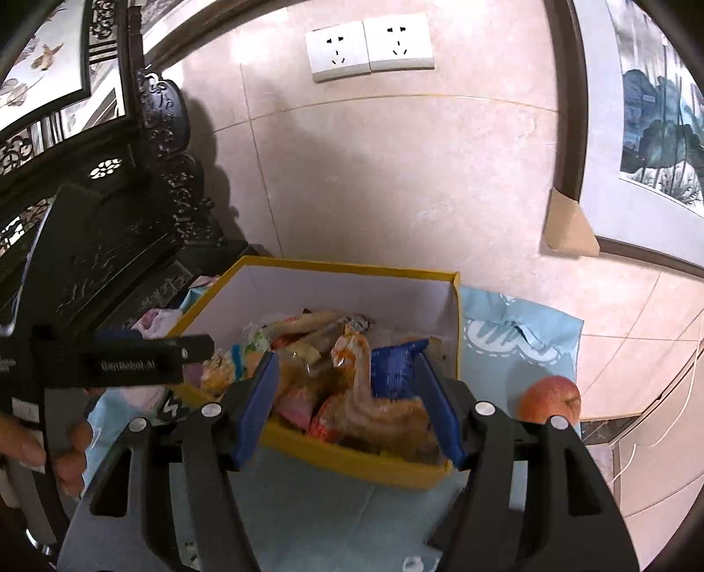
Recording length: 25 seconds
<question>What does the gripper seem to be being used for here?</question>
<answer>Handling packaged items in a box</answer>
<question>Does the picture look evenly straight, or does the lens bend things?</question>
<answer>The wide-angle lens bends straight lines</answer>
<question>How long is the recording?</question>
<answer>25 seconds</answer>
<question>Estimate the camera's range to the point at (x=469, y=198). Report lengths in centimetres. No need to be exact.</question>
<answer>36 cm, roughly.</answer>
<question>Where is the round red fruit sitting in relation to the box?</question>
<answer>The fruit is next to the box, on its right side.</answer>
